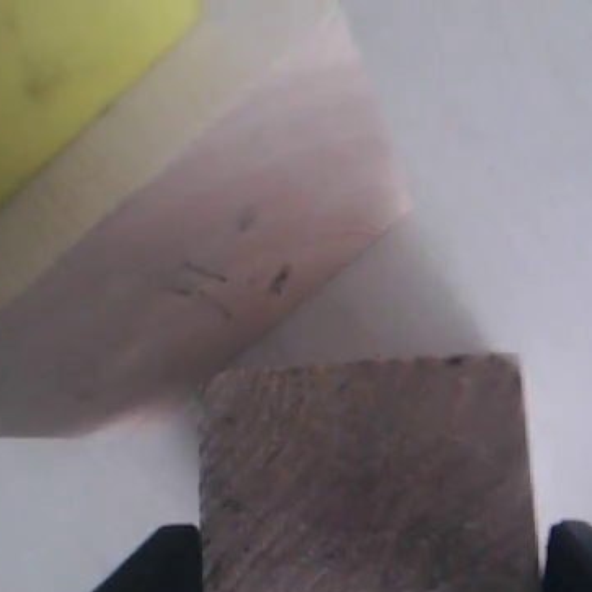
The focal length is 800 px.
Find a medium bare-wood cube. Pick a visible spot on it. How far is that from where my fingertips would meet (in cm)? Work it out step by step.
Where the fingertips would meet: pixel (374, 585), depth ~ 12.0 cm
Medium bare-wood cube: pixel (372, 579), depth ~ 11.4 cm
Forward = object depth - fingertip depth = 11.4 - 12.0 = -0.6 cm
Right of the fingertips ~ 0.0 cm
Down from the fingertips ~ -0.3 cm
Distance = sqrt(forward**2 + right**2 + down**2) = sqrt((-0.6)**2 + 0.0**2 + (-0.3)**2) = 0.7 cm
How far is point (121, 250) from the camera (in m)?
0.103
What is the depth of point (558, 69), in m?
0.169
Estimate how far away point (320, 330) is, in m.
0.170
